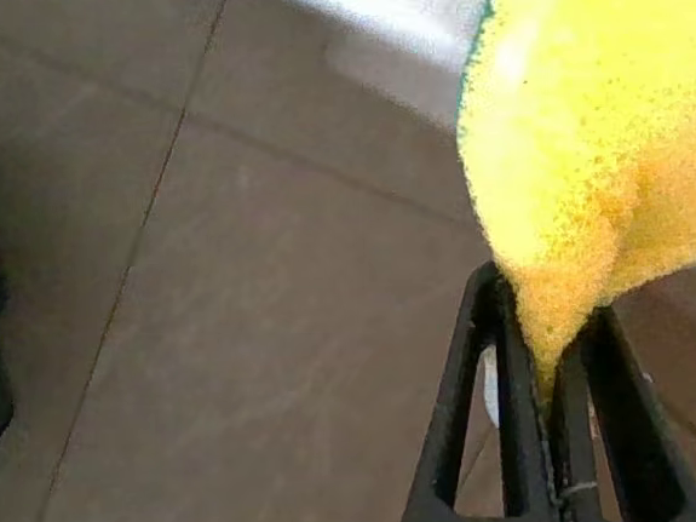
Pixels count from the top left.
The distance from the camera to the point at (392, 475) exceeds that to the point at (188, 217) by 174mm.
The point at (45, 29) lies at a distance from the point at (392, 475) of about 745mm.
Measured from the camera, the point at (377, 322) is 1111mm away.
